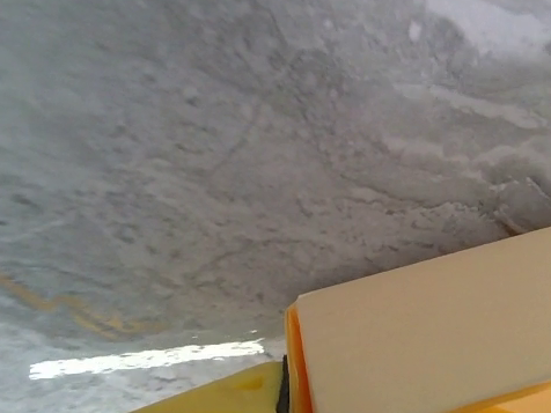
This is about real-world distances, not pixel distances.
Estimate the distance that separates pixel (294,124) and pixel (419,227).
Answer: 4 cm
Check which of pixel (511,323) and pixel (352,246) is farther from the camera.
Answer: Pixel (352,246)
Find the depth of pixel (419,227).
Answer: 9 cm
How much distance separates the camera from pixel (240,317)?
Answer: 10 cm
